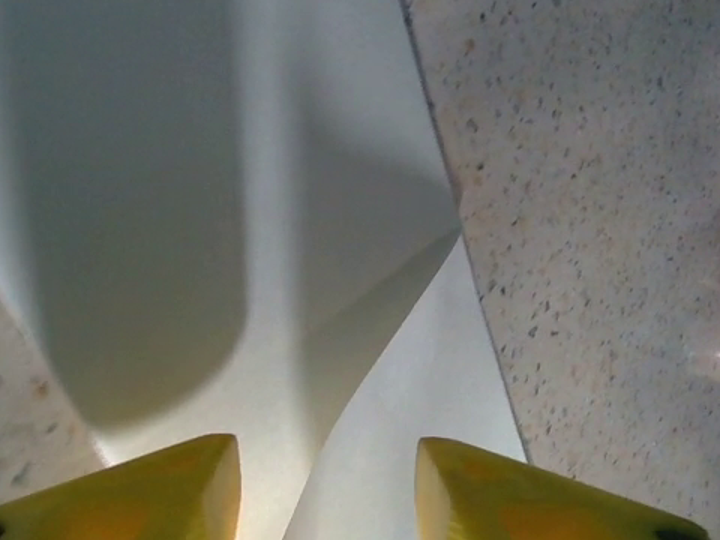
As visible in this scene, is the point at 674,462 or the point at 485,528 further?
the point at 674,462

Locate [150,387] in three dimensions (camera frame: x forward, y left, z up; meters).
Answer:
(0.097, 0.035, -0.020)

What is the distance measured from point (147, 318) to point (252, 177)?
0.103 feet

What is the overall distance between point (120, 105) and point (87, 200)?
0.016 m

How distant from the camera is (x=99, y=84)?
0.086 metres

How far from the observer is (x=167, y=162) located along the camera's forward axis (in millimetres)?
95

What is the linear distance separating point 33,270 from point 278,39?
0.194ft

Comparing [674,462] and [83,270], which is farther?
[674,462]

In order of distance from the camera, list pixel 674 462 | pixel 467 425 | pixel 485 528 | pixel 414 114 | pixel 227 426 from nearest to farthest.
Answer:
pixel 485 528 < pixel 227 426 < pixel 414 114 < pixel 467 425 < pixel 674 462

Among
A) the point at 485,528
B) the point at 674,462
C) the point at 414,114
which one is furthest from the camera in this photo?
the point at 674,462

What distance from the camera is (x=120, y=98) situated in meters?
0.088

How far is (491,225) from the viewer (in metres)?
0.157

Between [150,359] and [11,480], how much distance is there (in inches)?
1.05

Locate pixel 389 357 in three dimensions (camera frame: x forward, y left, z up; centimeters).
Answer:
(13.6, -0.7, -2.0)

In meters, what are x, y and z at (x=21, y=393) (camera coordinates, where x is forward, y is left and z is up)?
(0.083, 0.050, -0.018)

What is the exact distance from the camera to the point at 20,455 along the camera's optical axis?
0.084 m

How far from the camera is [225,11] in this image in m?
0.099

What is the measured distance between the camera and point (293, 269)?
115mm

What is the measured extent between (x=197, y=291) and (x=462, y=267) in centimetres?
7.3

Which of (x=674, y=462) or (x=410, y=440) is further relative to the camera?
(x=674, y=462)

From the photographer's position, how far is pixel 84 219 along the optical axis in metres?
0.087

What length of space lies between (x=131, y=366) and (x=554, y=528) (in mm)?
67

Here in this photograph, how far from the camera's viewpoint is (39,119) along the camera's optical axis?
0.081 metres
